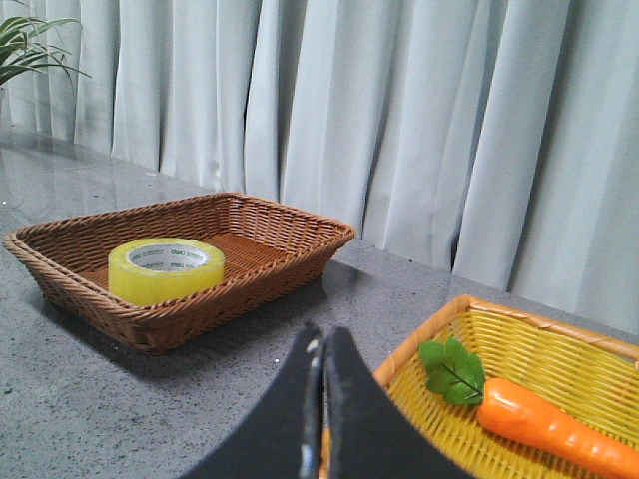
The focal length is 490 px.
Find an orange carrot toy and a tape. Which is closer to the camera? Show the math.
Orange carrot toy: at (513, 413), depth ~ 35.6 cm
Tape: at (141, 269), depth ~ 45.2 cm
Compare the depths: 35.6 < 45.2
Answer: orange carrot toy
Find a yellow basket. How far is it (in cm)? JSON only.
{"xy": [582, 369], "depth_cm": 41.5}
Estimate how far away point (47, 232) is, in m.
0.521
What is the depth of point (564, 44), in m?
0.589
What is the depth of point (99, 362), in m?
0.418
